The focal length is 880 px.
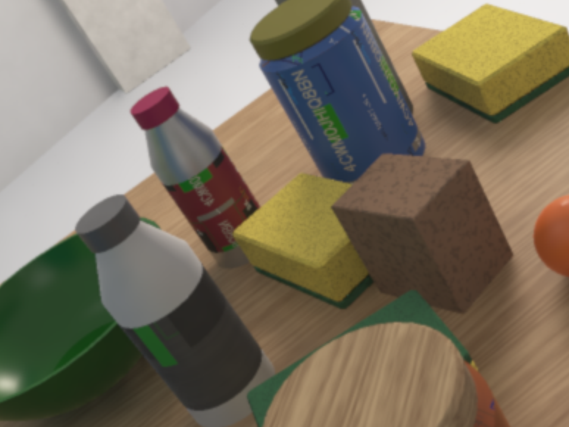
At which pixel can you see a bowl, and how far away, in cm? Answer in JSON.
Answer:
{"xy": [37, 342], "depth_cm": 62.9}

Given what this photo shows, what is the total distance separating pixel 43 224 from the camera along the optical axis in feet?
9.188

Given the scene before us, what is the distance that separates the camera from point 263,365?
18.80 inches

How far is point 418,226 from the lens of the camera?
0.422 metres

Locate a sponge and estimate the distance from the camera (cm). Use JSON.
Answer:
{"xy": [496, 61], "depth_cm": 58.3}

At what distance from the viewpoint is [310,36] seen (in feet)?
1.738

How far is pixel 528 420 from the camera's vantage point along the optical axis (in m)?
0.374

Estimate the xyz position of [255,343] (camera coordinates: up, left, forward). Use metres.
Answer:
(-0.071, 0.016, 0.478)

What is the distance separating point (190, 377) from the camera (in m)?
0.453

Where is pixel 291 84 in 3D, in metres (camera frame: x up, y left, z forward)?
(0.080, -0.004, 0.547)

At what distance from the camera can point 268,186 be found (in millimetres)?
682

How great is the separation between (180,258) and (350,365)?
0.516 feet

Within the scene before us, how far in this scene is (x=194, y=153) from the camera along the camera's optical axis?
0.563m

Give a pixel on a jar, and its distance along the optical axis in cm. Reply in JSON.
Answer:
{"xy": [334, 83], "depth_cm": 54.2}

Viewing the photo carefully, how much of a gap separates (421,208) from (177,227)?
1.052 ft
